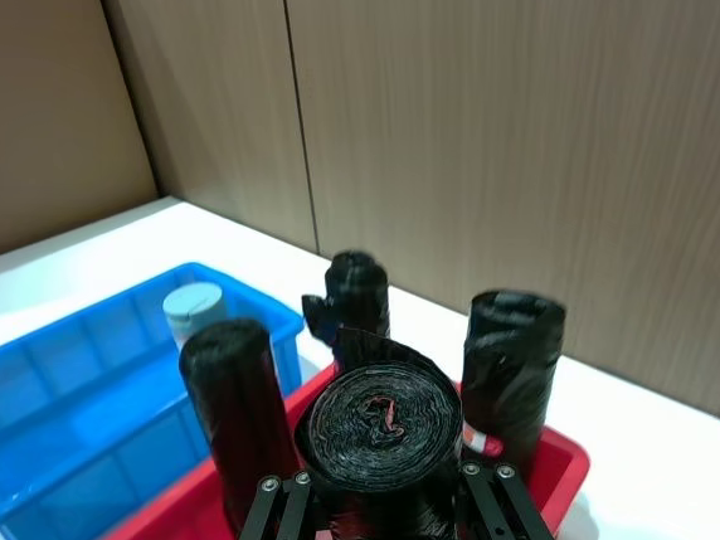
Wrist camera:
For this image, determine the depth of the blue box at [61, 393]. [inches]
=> 17.0 in.
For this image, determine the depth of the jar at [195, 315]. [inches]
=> 15.8 in.
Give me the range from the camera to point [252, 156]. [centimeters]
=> 64.2 cm.
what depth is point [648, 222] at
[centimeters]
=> 33.9 cm.
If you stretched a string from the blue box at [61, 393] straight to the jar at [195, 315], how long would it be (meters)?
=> 0.149 m.
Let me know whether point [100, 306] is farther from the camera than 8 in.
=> Yes.
